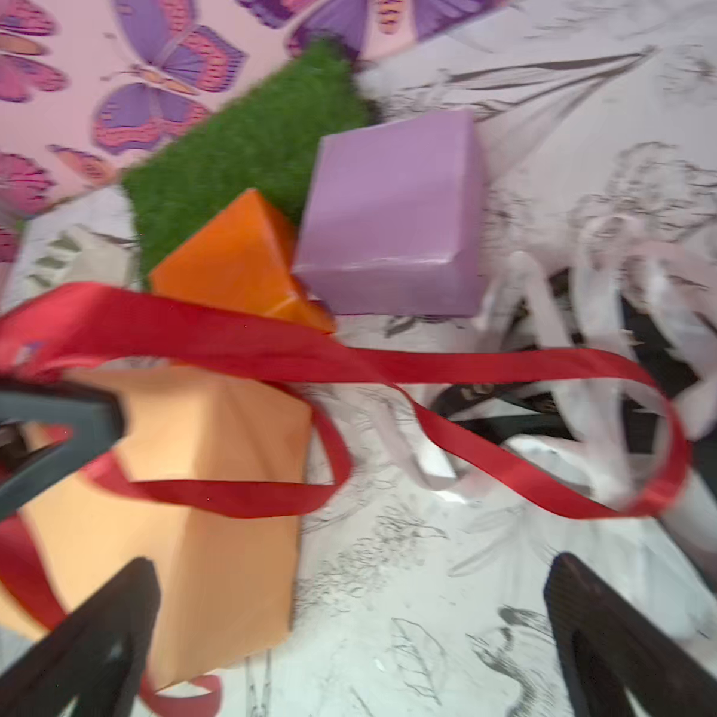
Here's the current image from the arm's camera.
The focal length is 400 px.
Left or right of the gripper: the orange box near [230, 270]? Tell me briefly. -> Left, I think.
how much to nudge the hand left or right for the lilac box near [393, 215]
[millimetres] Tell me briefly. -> 30 mm to the right or so.
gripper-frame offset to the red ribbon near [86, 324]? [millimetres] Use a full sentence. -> It's 90 mm to the left, 35 mm up and 62 mm forward.
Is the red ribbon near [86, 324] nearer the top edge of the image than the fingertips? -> Yes.
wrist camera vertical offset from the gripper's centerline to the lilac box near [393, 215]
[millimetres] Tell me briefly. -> Offset is 39 mm up.
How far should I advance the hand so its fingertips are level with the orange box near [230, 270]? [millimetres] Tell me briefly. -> Approx. 286 mm.
